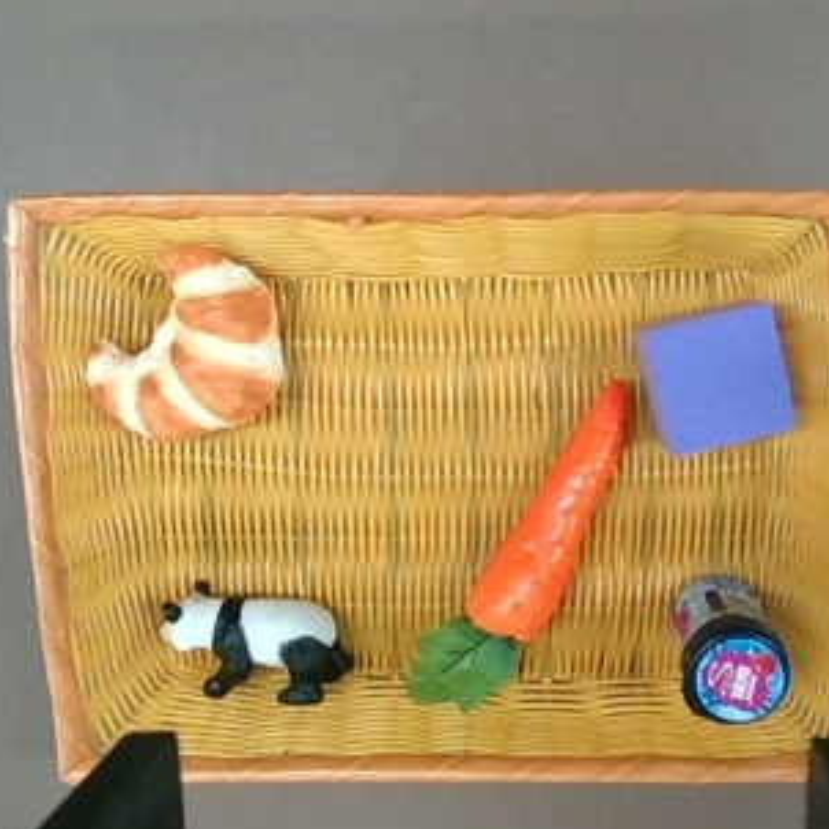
Would a gripper moving from the toy carrot to the purple block located at (712, 366) need to go leftward in the frame? Answer: No.
At the same distance, could all of the basket located at (457, 325) be captured in a frame sized to just contain the purple block located at (712, 366)? Answer: No.
If the picture were mirrored horizontally, on which side of the toy carrot would the purple block located at (712, 366) show up, right or left? Answer: Left.
If a sorter got both items wrong, which would it have put in the 'small' bin: the purple block located at (712, 366) or the basket located at (457, 325)? Answer: The basket.
Would someone who claims the croissant lies right of the image centre be mistaken? Answer: Yes.
